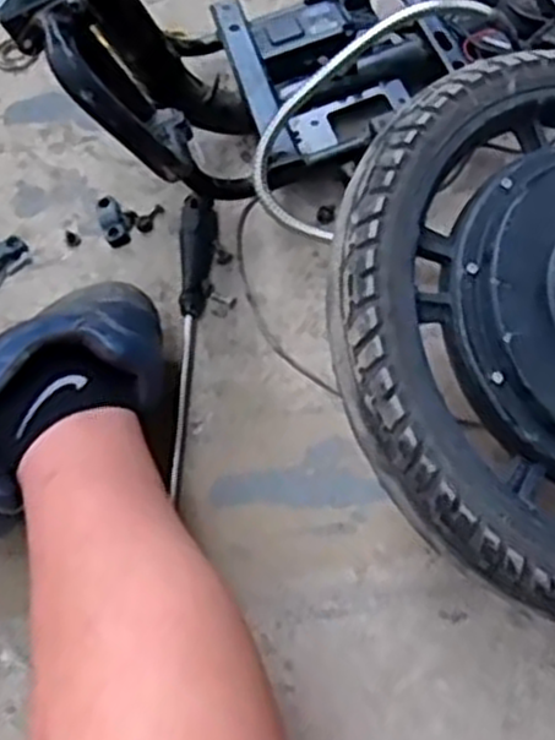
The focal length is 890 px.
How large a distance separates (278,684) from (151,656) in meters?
0.180

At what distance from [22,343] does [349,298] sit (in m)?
0.235

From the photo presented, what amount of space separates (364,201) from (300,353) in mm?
219

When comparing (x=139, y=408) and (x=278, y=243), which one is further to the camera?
(x=278, y=243)

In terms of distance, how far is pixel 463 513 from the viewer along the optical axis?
1.681ft

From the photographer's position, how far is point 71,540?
0.545 meters

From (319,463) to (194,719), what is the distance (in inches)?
10.28

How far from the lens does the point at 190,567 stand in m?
0.535

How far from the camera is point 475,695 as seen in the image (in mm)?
610

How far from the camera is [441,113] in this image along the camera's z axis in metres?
0.553

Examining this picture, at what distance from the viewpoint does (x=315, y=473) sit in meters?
0.693

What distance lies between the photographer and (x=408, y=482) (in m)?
0.518

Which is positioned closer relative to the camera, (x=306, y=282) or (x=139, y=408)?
(x=139, y=408)

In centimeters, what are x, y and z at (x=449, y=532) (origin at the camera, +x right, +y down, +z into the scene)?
(9.7, 8.7, 51.9)

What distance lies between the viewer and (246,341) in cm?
74.7

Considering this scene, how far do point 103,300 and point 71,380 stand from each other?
0.253 feet

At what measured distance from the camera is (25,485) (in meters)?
0.604

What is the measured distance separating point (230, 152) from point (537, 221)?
35.8cm

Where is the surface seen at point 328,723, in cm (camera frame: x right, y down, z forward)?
(3.7, 21.3, 62.0)

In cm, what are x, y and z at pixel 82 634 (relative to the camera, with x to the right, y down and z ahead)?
(-9.4, 12.6, 50.6)
